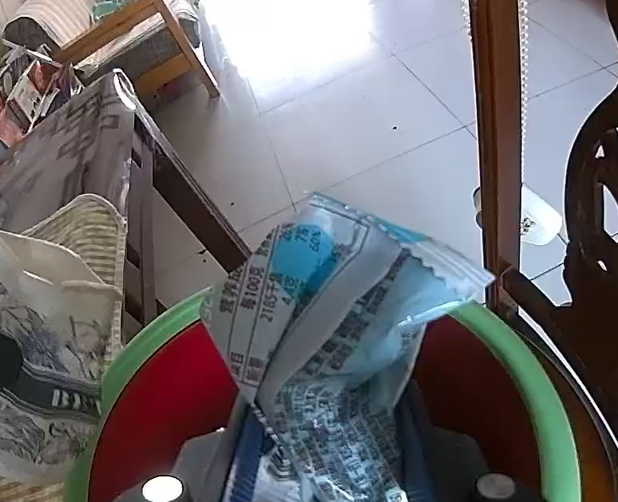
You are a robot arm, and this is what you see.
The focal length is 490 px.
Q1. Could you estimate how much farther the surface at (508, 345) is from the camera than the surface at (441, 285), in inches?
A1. 3.7

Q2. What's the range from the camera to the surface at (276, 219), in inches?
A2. 59.0

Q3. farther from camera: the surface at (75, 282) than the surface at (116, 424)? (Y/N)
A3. N

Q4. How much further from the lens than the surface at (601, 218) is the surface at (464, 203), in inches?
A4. 36.1

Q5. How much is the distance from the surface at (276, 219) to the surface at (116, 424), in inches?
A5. 49.9

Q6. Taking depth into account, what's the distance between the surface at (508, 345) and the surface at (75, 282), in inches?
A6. 6.7

